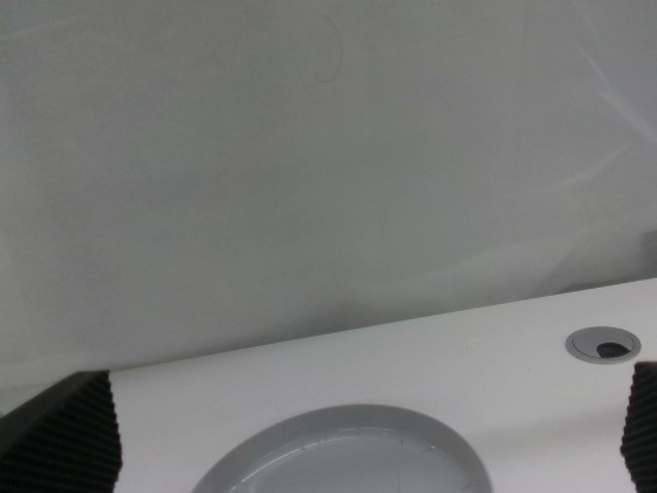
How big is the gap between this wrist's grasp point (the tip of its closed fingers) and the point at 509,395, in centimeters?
37.6

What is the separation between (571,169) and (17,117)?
51.6cm

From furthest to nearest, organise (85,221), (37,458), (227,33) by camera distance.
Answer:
(85,221) → (227,33) → (37,458)

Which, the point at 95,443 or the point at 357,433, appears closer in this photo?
the point at 95,443

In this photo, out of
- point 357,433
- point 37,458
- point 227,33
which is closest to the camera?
point 37,458

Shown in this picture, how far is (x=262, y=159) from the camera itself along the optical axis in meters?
0.573

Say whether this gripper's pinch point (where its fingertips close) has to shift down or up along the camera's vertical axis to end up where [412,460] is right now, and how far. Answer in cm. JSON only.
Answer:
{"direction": "down", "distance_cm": 10.9}

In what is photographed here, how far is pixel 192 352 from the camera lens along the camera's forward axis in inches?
24.70

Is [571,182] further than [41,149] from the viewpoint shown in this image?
Yes

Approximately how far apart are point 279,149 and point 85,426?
48.0cm

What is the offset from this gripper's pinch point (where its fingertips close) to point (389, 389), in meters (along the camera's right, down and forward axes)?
(0.038, 0.084, 0.378)

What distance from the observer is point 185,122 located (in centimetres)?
55.5

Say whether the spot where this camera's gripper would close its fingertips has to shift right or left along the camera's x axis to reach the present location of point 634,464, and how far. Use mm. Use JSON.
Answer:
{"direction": "right", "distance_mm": 47}

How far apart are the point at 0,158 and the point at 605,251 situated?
1.951 ft

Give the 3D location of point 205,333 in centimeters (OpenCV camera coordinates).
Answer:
(-12.2, 8.7, 62.3)

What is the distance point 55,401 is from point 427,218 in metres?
0.533

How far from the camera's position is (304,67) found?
550 millimetres

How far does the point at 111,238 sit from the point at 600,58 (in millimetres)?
491

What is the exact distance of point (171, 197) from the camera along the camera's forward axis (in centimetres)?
57.5

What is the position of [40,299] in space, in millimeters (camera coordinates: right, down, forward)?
(-269, 49, 592)

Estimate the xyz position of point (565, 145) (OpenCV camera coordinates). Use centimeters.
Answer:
(23.6, -10.0, 61.0)

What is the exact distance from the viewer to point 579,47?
1.900ft

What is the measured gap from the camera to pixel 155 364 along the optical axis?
0.617m

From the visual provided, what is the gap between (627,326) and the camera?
0.529 m

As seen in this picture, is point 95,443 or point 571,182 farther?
point 571,182

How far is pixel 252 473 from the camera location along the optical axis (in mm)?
422

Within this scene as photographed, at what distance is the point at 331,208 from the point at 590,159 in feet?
0.879
